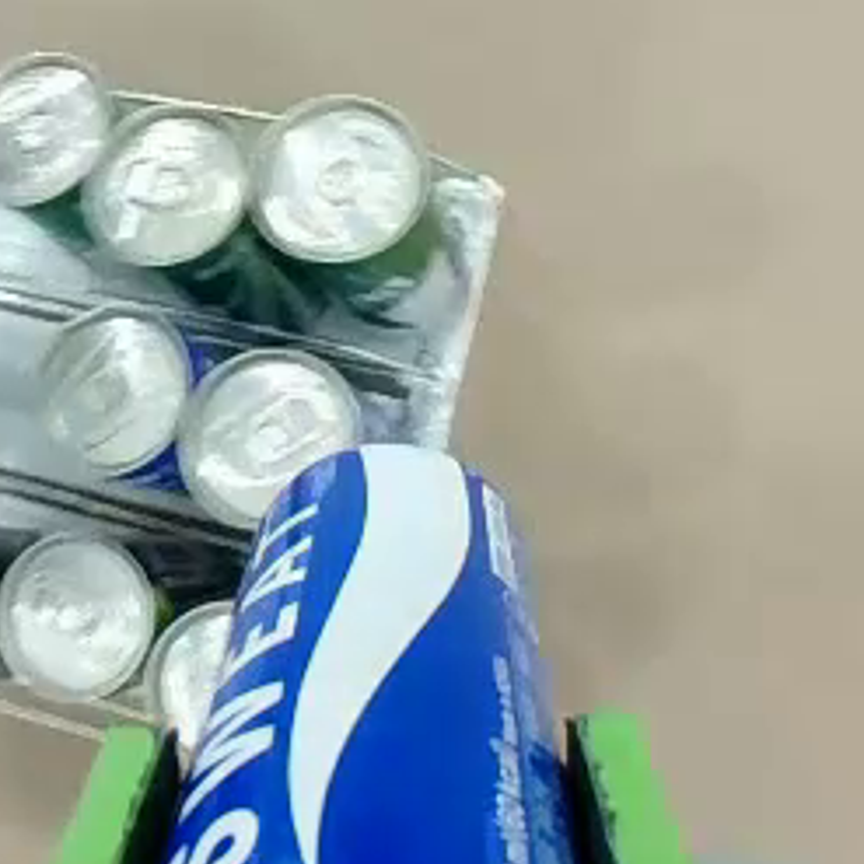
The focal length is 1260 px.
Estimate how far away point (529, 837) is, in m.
0.12
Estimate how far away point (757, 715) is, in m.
0.46
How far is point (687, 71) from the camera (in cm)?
50.0
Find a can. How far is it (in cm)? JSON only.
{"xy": [274, 411], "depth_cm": 35.8}
